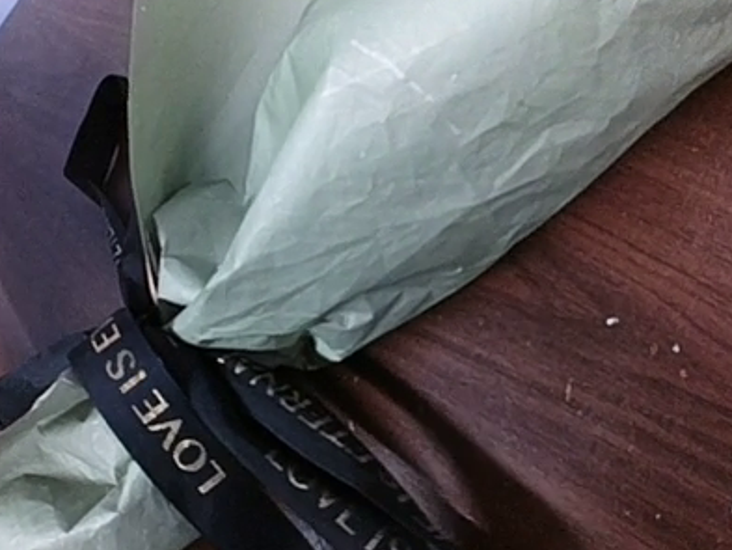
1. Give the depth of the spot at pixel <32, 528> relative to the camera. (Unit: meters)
0.184 m.
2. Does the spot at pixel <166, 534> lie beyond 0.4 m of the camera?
No.
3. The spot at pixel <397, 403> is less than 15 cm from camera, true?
No.
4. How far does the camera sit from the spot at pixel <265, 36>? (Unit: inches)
8.7 in.
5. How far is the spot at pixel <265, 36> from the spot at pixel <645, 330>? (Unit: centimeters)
16.6 cm.
